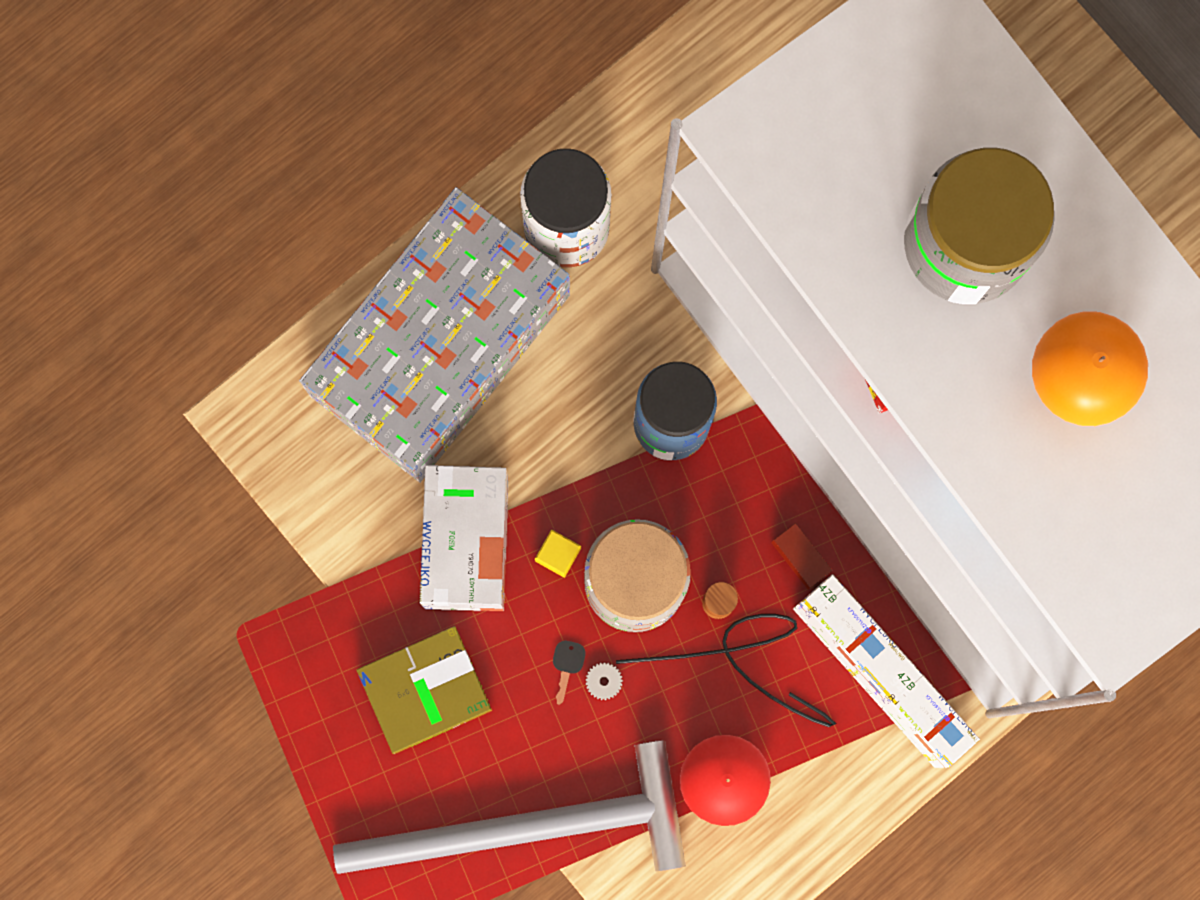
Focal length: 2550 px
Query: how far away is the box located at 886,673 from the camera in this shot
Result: approx. 2.16m
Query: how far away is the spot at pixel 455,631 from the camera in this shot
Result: approx. 2.22m
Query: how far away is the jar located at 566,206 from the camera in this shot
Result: approx. 2.14m
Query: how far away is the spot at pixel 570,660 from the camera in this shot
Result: approx. 2.24m
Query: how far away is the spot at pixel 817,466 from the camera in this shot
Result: approx. 2.25m
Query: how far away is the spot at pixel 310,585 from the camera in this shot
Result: approx. 3.06m
